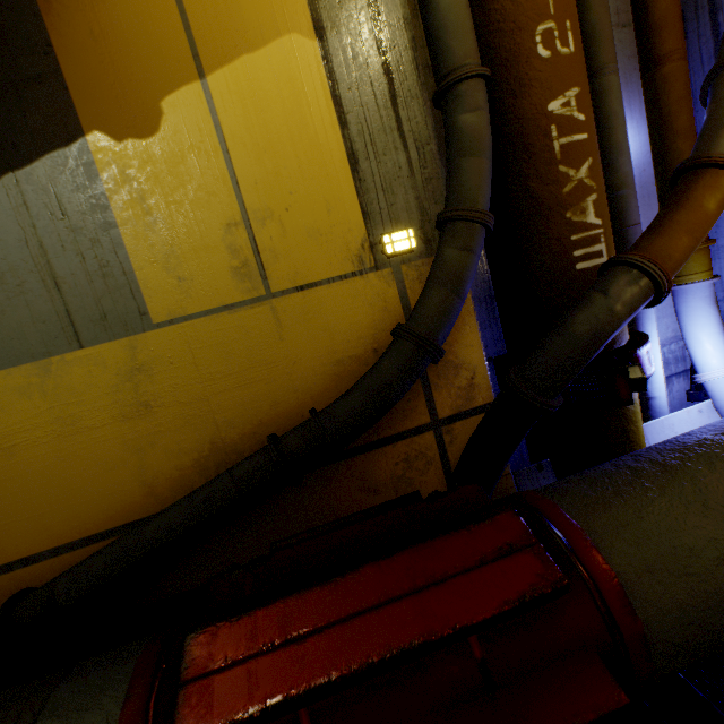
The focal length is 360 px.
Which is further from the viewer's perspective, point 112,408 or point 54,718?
point 112,408

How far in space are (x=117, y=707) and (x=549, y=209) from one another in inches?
114

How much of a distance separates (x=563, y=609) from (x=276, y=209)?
2216mm

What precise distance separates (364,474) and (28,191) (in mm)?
2384

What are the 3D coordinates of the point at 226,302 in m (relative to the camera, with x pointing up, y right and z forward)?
(0.34, -0.77, 2.06)

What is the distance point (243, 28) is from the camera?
194 centimetres

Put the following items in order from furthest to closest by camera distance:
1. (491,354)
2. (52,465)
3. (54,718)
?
(491,354) > (52,465) > (54,718)

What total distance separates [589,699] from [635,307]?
1.57m

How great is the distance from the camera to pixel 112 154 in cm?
189

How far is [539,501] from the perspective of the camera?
152 cm

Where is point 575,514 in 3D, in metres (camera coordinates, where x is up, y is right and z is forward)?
(-0.60, 0.84, 1.43)

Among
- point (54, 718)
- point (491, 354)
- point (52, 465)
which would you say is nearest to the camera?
point (54, 718)

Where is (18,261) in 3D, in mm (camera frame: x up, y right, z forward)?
(516, -1771, 1867)

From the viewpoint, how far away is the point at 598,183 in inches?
84.3

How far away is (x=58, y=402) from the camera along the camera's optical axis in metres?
1.97

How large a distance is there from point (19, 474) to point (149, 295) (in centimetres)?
120

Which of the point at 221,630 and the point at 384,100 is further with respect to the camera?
the point at 384,100

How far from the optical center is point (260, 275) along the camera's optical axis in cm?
208

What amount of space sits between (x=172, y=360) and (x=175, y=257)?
571mm

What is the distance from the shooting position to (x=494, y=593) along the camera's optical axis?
1.19 meters

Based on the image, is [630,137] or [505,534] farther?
[630,137]

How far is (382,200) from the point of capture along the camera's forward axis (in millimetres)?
2158

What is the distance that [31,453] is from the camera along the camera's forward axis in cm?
197
